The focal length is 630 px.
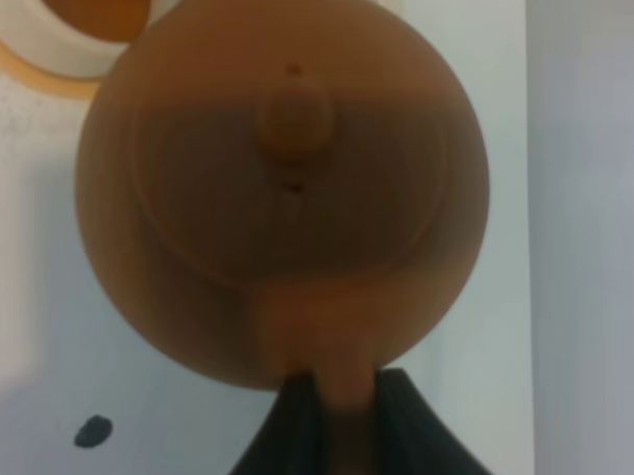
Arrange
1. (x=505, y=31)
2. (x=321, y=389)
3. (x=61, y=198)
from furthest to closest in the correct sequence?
1. (x=505, y=31)
2. (x=61, y=198)
3. (x=321, y=389)

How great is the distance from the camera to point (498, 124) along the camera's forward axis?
0.333m

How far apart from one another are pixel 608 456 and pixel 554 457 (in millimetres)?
37

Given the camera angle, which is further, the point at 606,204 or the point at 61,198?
the point at 606,204

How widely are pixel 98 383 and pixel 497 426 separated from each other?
230 millimetres

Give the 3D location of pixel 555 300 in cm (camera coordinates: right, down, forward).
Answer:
(15.7, 4.1, 42.0)

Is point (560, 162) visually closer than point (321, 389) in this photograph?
No

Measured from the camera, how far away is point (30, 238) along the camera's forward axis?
0.196 metres

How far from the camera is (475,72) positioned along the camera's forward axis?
320mm

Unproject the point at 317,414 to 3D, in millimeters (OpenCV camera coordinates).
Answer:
(0, 28, 100)

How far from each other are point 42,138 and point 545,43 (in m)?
0.311

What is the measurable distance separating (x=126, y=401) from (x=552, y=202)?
29.7 cm

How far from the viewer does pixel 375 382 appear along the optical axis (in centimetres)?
10.6

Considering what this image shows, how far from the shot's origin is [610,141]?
1.235 feet

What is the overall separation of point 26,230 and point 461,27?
222mm

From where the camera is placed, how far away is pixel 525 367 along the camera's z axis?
0.369m

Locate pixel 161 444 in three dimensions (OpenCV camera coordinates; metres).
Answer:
(-0.056, 0.075, 0.230)

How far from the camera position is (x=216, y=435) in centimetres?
24.6

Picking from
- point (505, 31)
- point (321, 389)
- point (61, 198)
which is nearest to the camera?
point (321, 389)

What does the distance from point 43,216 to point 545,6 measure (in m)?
0.321

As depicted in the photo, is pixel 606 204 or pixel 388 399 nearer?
pixel 388 399

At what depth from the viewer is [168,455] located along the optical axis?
0.232 m

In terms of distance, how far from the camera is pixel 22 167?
7.53 inches
